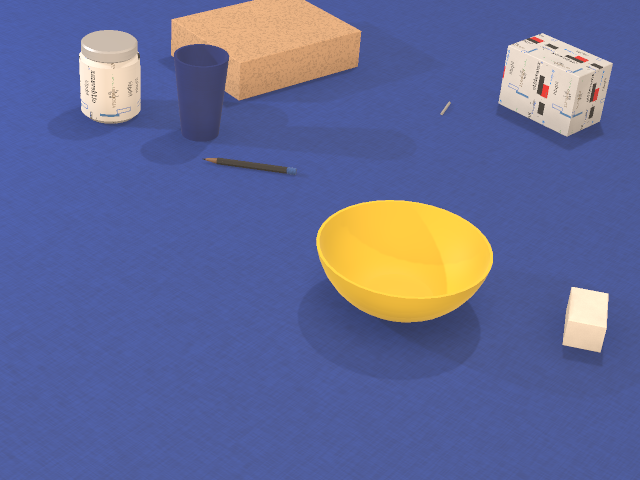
> Pick the nearer of the box @ x=554, y=84 and the bowl @ x=403, y=259.
the bowl
> How much further from the lens than the spot at x=307, y=425 is the spot at x=231, y=57? Spell it out.
forty-nine centimetres
> Give me the range from the camera to the spot at x=527, y=89. Spell it out.
one hundred fifty-six centimetres
> Report the depth value at the cup @ x=200, y=89. Spell it out.
one hundred forty-one centimetres
> Does the gap between the lens and the jar @ x=110, y=76 exceed 200 centimetres? Yes or no?
no
> What depth does the camera see the spot at x=164, y=51 at? Spell it out.
one hundred sixty-seven centimetres
> Which would the camera see as farther away: the spot at x=515, y=146 or the spot at x=389, y=239?
the spot at x=515, y=146
> Is the separation between the spot at x=574, y=140 and the camera under 72 centimetres? Yes or no?
no
